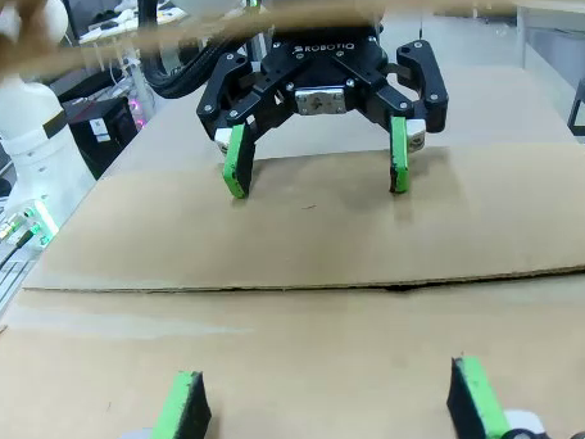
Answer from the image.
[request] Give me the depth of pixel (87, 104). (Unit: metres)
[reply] 2.007 m.
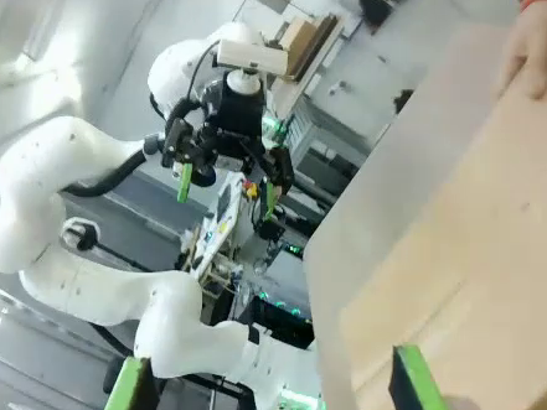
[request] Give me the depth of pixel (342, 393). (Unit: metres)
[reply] 0.563 m.
